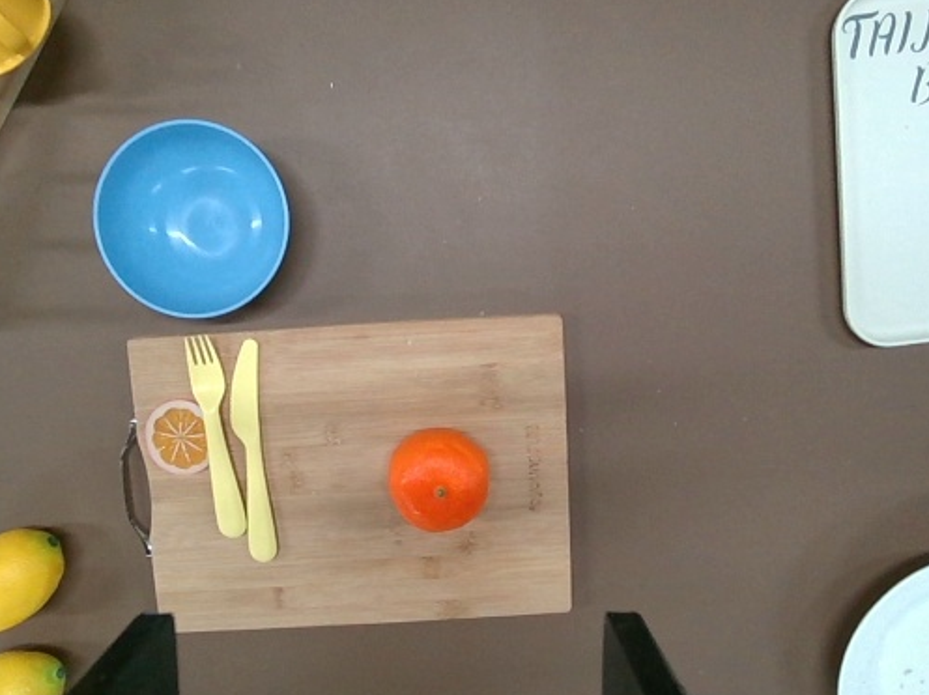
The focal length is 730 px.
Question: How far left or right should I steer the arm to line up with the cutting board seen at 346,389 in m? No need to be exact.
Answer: Around 0.06 meters left.

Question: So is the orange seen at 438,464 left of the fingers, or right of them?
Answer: It's right for the orange seen at 438,464.

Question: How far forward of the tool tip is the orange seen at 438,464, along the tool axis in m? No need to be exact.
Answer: 0.34 meters.

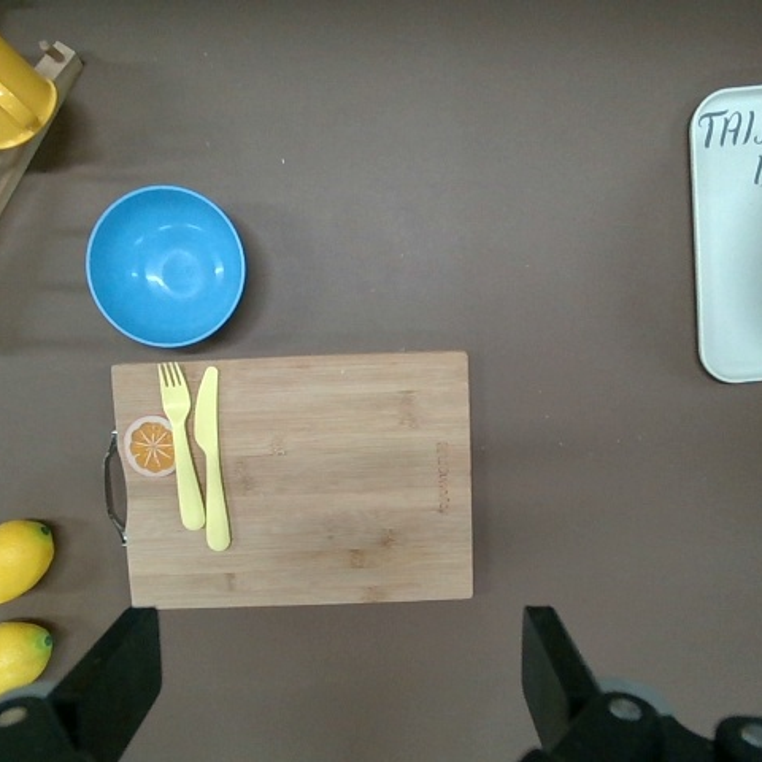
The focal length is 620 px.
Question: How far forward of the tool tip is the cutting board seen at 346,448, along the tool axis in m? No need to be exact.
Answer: 0.41 meters.

